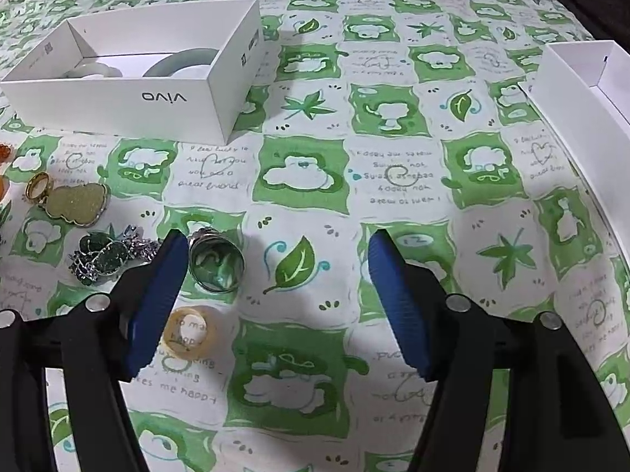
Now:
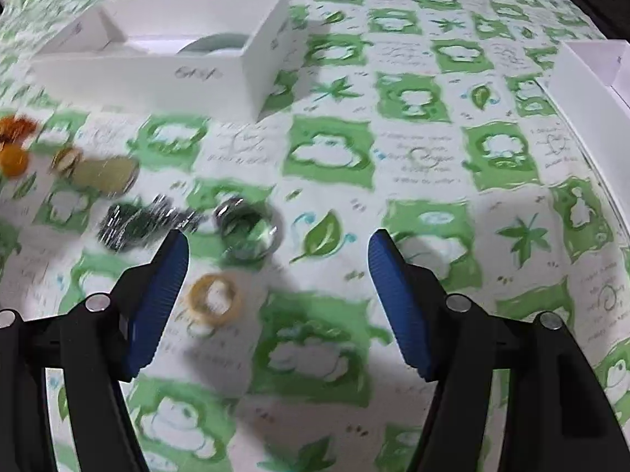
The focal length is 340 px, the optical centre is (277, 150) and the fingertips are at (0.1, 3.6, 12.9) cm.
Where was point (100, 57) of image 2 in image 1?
[69, 79]
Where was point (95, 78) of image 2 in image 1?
[66, 101]
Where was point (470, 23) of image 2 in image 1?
[450, 26]
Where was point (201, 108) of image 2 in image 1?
[170, 130]
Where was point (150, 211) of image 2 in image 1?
[121, 242]
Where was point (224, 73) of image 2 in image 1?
[191, 94]
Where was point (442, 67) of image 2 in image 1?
[420, 75]
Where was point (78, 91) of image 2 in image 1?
[49, 115]
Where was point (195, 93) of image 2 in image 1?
[164, 115]
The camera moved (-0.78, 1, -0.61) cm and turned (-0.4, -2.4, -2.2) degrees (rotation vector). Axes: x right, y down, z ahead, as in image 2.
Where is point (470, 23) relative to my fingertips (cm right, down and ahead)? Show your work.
Match in image 1: (450, 26)
Lens distortion: too large to triangulate
Depth ~ 24.9 cm
Right of the camera ~ 17.0 cm
Down from the camera ~ -11.2 cm
Offset = (right, down, depth) - fingertips = (17.0, -11.2, 24.9) - (0.1, 3.6, 12.9) = (16.9, -14.8, 12.0) cm
Between the fingers? no
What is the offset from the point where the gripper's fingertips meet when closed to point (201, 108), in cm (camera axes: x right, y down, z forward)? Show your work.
Match in image 1: (170, 130)
Lens distortion: small
Without the rotation = (170, 130) rotated by (0.4, 2.4, 2.2) degrees = (186, 124)
Disparity in y = 124 - 108 = 16 px
Pixels from centre = 124 - 150 = -26 px
Depth = (focal length * move down - pixels from centre * move ahead) / disparity = (340 * 1 - (-26) * (-0.61)) / 16 = (340 - 15.86) / 16 = 324.14 / 16 = 20.3 cm
Right of the camera ~ -4.7 cm
Down from the camera ~ -2.6 cm
Offset = (right, down, depth) - fingertips = (-4.7, -2.6, 20.3) - (0.1, 3.6, 12.9) = (-4.8, -6.2, 7.4) cm
Between the fingers? no
